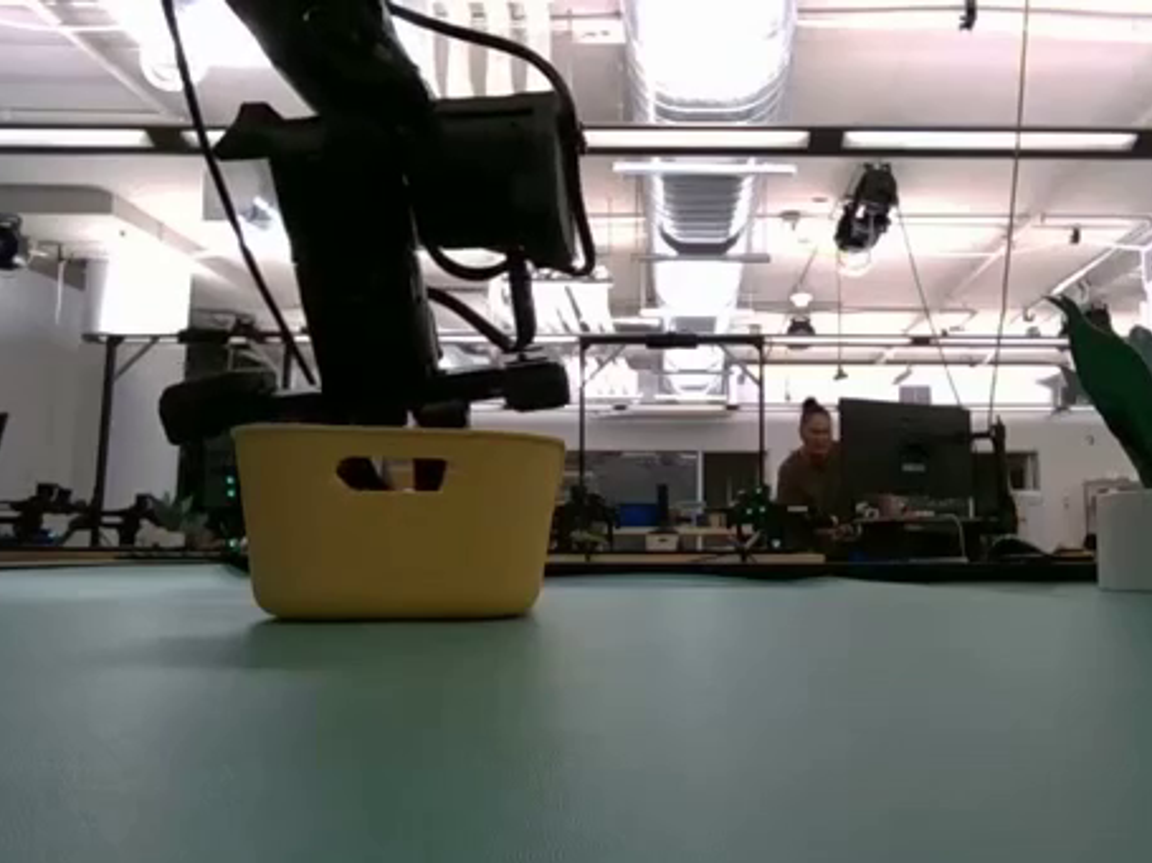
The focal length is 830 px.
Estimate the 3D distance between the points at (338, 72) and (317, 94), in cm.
1.6
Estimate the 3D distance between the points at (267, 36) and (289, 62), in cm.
1.6
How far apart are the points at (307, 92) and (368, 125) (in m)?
0.034
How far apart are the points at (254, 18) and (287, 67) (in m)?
0.027
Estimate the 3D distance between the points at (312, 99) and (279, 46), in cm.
2.4
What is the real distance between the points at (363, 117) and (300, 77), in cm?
3.7
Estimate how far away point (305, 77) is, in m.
0.359
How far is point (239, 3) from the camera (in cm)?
36.0
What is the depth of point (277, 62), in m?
0.358
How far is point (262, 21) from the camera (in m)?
0.359
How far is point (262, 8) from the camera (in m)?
0.360
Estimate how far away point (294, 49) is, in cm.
35.7
